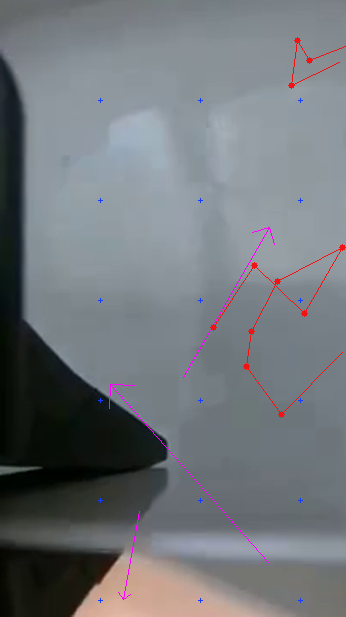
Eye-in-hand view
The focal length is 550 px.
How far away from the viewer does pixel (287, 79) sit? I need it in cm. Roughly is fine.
21
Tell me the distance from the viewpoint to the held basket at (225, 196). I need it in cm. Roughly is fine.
21
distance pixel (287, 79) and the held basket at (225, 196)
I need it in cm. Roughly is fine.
5
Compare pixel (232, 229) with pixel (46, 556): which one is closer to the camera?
pixel (46, 556)
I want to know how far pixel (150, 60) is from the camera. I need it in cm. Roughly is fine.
23
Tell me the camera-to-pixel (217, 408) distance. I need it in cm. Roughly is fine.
20
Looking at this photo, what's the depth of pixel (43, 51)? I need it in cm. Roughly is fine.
25
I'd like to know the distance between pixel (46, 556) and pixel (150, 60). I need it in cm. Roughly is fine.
21
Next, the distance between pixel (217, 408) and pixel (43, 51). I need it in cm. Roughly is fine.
16
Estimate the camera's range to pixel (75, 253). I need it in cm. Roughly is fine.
23
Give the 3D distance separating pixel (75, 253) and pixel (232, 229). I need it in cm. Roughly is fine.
6
